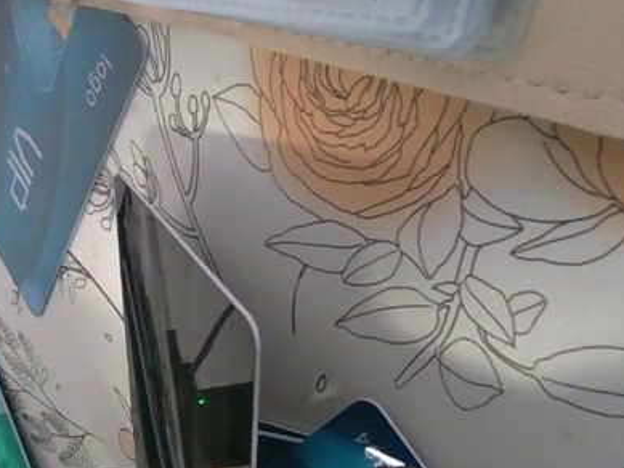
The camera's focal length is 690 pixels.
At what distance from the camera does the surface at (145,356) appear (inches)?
5.2 in.
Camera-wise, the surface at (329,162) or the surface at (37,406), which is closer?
The surface at (329,162).
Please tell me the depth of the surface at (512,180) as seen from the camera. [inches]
3.2 in.
